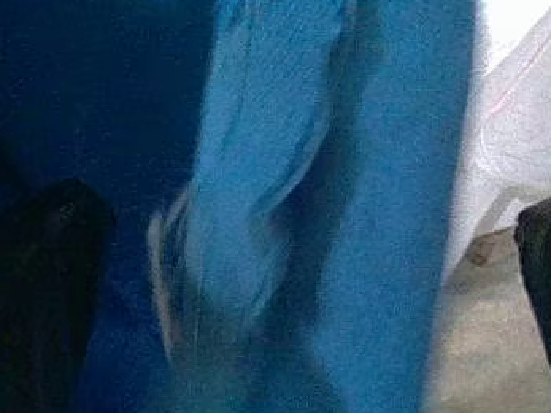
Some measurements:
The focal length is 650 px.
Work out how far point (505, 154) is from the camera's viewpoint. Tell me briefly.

The camera is 596 millimeters from point (505, 154).

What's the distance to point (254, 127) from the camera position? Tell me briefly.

Estimated at 85 millimeters.

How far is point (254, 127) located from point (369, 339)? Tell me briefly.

Straight line: 34 millimeters.

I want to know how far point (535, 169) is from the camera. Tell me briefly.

Its depth is about 582 millimeters.

